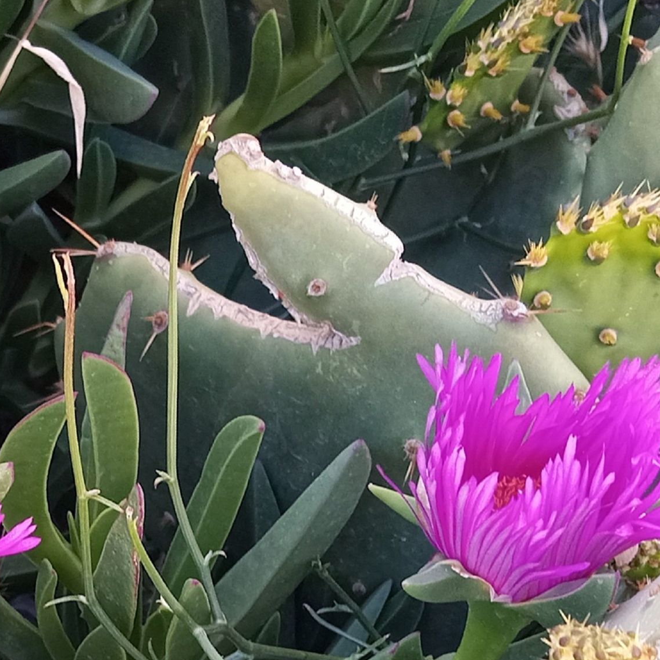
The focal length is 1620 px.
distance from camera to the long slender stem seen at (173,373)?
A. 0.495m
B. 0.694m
A

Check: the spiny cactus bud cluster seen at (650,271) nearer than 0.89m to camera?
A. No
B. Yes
B

